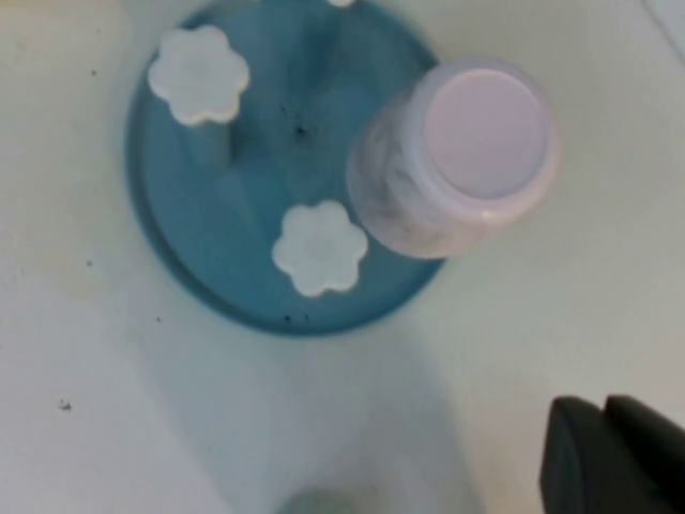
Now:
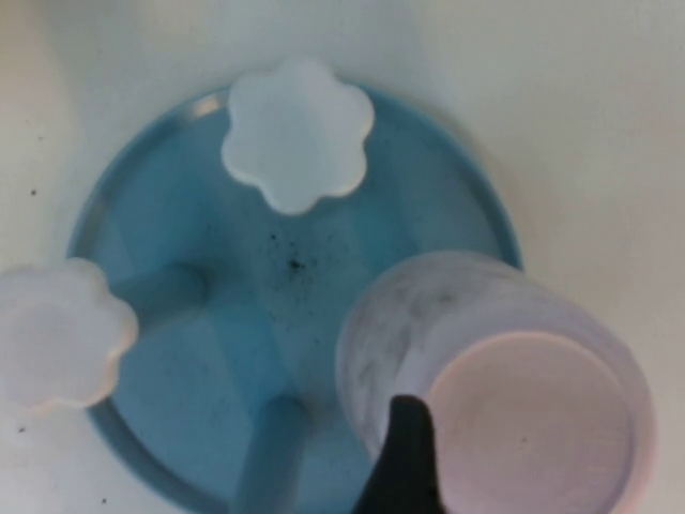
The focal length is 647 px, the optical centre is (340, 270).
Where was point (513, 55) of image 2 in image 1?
out of view
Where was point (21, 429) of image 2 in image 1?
[89, 263]
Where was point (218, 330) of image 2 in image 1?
[243, 180]
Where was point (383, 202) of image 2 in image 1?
[366, 83]
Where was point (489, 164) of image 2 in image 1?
[442, 57]
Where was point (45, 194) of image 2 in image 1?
[104, 73]
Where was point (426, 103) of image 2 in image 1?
[395, 10]
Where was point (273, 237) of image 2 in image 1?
[283, 108]
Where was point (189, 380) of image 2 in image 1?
[222, 218]
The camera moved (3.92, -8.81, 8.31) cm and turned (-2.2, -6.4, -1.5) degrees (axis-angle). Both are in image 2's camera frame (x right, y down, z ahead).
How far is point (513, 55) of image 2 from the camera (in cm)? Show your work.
Same point in image 1: out of view, so can't triangulate
Depth ~ 26.7 cm
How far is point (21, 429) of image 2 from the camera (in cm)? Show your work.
Same point in image 1: (89, 263)
Lens distortion: small
With the camera's turn undone = (89, 263) rotated by (2.2, 6.4, 1.5) degrees = (169, 233)
Parallax in y = 233 - 429 = -196 px
Pixels from centre = 233 - 270 = -37 px
Depth = (focal length * move down - pixels from centre * move ahead) / parallax = (647 * (-8.81) - (-37) * 8.31) / (-196) = (-5700.07 - (-307.47)) / (-196) = -5392.6 / (-196) = 27.5 cm
